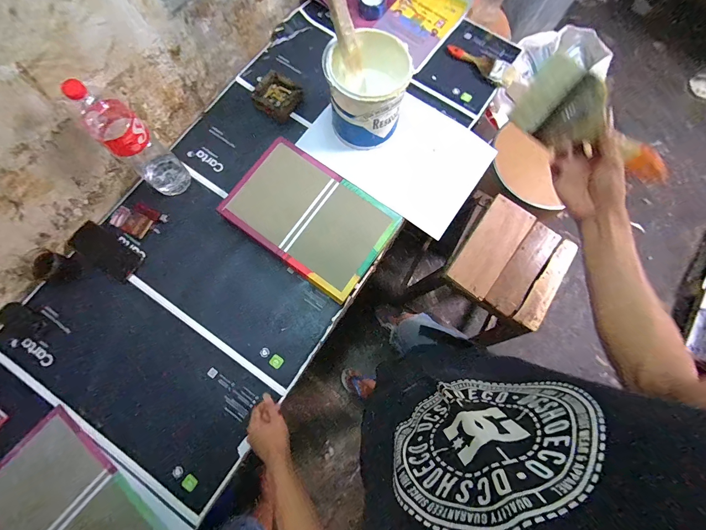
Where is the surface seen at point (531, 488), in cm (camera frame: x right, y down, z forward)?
(13.0, 16.3, 22.9)

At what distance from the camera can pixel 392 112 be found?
0.736m

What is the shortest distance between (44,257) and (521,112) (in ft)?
3.352

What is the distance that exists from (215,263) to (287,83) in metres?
0.514

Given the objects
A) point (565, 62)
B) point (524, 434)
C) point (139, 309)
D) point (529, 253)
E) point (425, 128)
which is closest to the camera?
point (524, 434)

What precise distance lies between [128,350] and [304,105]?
74.8 centimetres

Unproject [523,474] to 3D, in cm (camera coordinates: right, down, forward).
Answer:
(13.2, 16.2, 24.4)

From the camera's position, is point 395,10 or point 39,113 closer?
point 39,113

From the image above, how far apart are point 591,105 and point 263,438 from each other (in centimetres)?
74.6

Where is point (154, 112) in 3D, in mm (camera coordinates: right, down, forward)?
(-487, -376, 776)

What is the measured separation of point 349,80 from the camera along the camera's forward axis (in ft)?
2.560

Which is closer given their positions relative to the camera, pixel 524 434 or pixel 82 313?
pixel 524 434

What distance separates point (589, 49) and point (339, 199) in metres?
1.422

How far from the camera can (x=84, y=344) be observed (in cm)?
74.6

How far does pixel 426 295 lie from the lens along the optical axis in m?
1.608

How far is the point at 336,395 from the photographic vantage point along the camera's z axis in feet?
4.801

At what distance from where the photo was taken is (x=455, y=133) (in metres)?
0.859

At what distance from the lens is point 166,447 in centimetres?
68.0

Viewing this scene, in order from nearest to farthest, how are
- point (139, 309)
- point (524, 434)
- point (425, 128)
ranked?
point (524, 434) < point (139, 309) < point (425, 128)

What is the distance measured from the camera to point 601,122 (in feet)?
1.385

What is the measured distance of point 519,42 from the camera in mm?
1427

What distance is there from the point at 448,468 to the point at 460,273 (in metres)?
0.705
